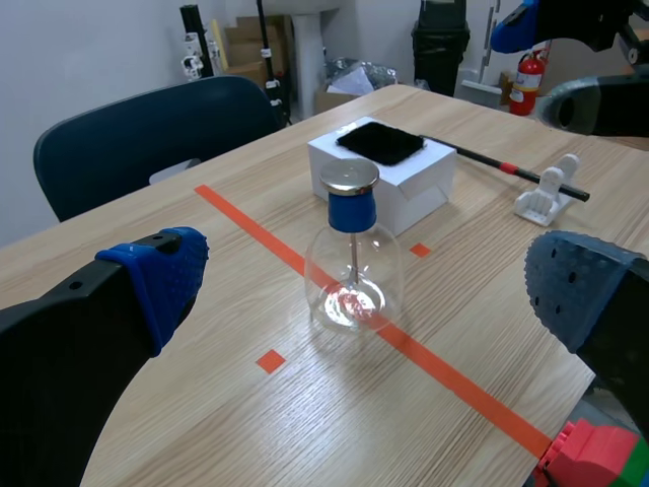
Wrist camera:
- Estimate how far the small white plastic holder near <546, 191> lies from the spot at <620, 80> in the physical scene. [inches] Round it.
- 13 inches.
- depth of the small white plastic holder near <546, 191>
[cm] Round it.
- 50 centimeters.
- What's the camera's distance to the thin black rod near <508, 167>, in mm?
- 549 millimeters.
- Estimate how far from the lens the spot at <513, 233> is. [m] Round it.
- 0.49 meters.
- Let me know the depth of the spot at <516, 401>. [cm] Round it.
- 32 centimeters.
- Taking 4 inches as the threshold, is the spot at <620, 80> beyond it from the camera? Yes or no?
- Yes.
